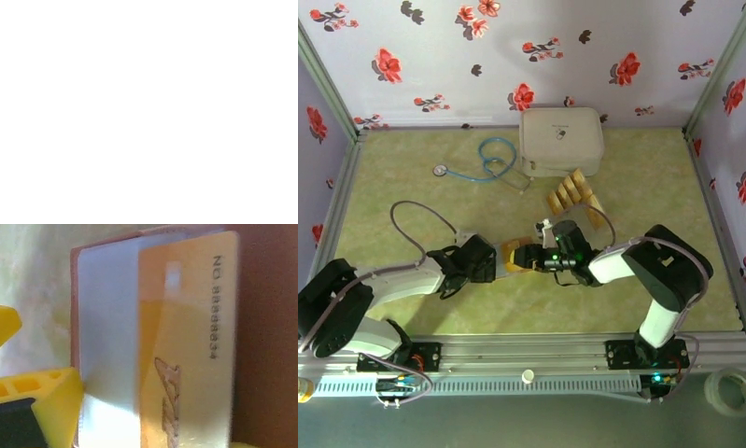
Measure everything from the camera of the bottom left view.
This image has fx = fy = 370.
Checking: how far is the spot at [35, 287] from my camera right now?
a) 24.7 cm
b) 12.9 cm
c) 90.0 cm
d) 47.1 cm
a
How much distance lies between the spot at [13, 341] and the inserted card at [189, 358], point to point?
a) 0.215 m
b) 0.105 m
a
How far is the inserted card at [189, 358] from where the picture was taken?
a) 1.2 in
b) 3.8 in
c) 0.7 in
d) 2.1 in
b
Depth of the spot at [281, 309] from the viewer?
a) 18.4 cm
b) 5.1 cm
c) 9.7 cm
c
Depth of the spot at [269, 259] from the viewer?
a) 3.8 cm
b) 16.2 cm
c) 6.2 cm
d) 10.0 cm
d
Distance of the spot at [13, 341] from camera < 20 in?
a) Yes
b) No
a
